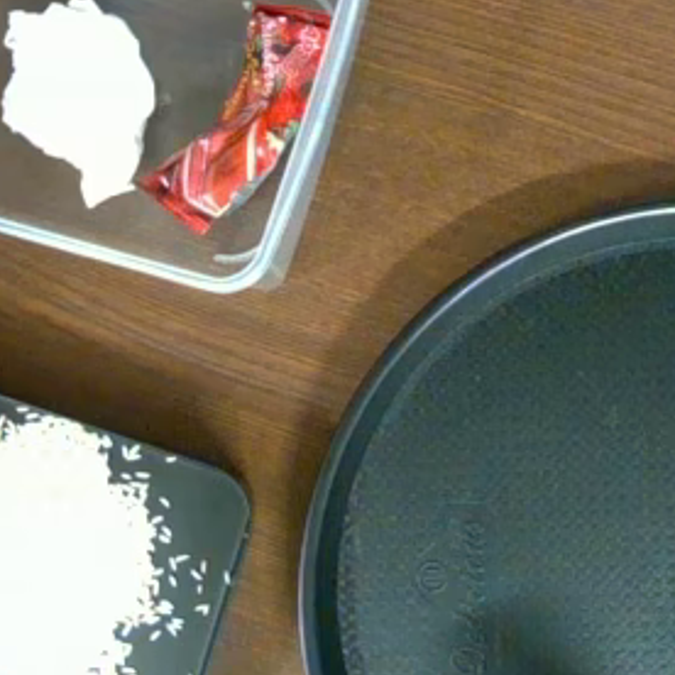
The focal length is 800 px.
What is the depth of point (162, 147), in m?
0.410
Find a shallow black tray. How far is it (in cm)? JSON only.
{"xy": [637, 416], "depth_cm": 37.2}
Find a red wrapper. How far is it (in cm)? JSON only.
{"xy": [213, 172], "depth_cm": 37.5}
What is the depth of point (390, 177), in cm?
39.7
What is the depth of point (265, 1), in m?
0.407
